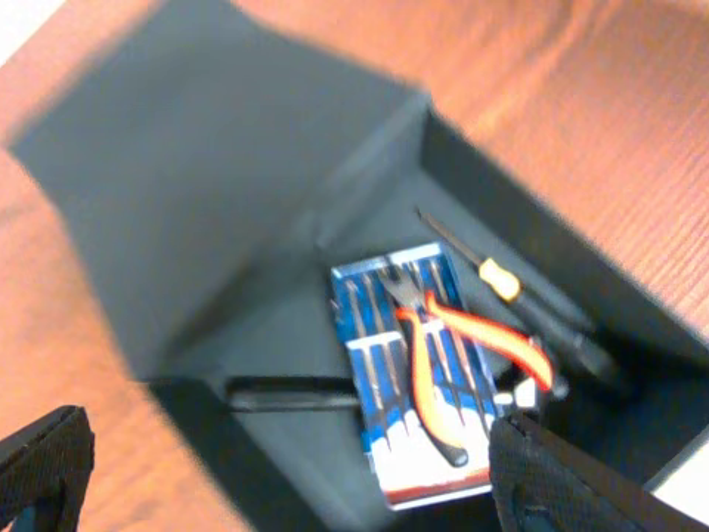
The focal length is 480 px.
does the gripper need to shift right to line up with the handle near 445,441
(Y/N) -> Y
What's the along-axis gap between the gripper tips and the handle near 445,441? I need it in m. Digits only. -> 0.112
